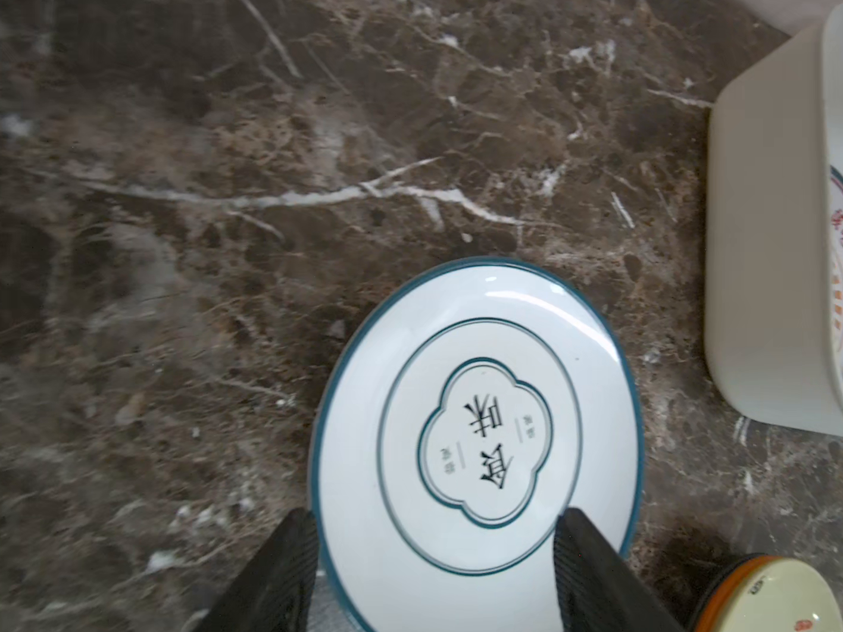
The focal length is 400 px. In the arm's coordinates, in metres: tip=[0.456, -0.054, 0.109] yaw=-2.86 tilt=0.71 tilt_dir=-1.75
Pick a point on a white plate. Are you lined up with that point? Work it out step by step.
White plate: pixel (481, 421)
Where the gripper would land, going straight down: (358, 461)
Offset right in the picture ~ 0.063 m
Offset up in the picture ~ 0.013 m
Picture right, in the arm's axes = (cos(yaw), sin(yaw)) = (cos(-2.86), sin(-2.86)) = (-0.961, -0.278)
Picture up, in the arm's axes = (-sin(yaw), cos(yaw)) = (0.278, -0.961)
Move = offset right * picture right + offset up * picture up = 0.063 * (-0.961, -0.278) + 0.013 * (0.278, -0.961) = (-0.057, -0.030) m
Target = tip + move = (0.456, -0.054) + (-0.057, -0.030) = (0.399, -0.084) m
Length of the move = sqrt((-0.057)**2 + (-0.030)**2) = 0.064 m
Lined up (within 0.02 m)? 0.064 >= 0.02, so no
